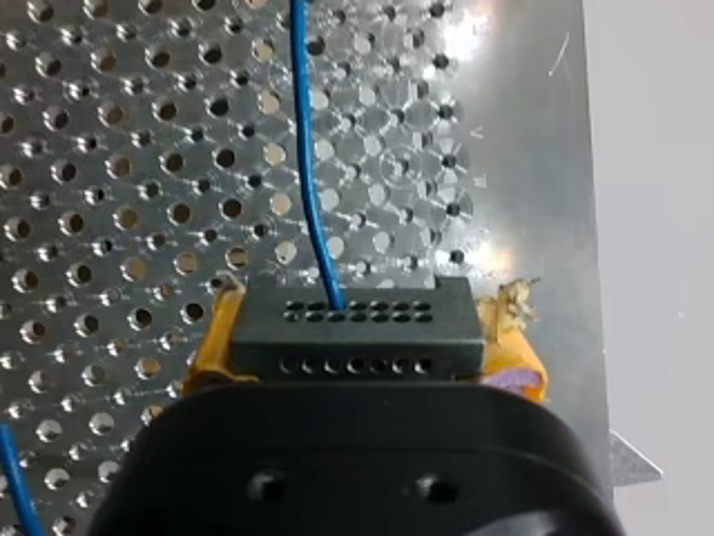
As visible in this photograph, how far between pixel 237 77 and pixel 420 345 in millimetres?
190

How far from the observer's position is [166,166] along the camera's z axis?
271 mm

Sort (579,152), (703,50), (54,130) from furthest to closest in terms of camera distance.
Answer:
(703,50)
(579,152)
(54,130)

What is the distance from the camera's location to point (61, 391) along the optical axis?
26.6cm

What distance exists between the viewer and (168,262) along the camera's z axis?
270 millimetres

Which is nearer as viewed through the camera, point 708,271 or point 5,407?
point 5,407

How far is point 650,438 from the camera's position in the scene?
326 millimetres

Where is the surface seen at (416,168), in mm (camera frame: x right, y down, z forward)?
(25, -42, 281)

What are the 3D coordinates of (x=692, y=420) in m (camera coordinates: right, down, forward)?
(0.165, 0.075, 0.329)

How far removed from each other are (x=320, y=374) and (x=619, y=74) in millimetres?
248

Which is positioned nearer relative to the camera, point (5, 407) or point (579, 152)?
point (5, 407)

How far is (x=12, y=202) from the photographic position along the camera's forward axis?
0.26 m

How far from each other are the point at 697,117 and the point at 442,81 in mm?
126

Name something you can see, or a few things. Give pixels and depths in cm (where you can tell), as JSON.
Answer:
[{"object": "perforated table", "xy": [52, 168], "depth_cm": 26.0}, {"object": "black connector", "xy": [351, 324], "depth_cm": 12.0}, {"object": "blue cable", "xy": [309, 168]}]

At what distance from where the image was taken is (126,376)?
26.9cm

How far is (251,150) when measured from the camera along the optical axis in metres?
0.27

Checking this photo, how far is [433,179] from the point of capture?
282 millimetres

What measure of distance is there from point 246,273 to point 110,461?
0.09m
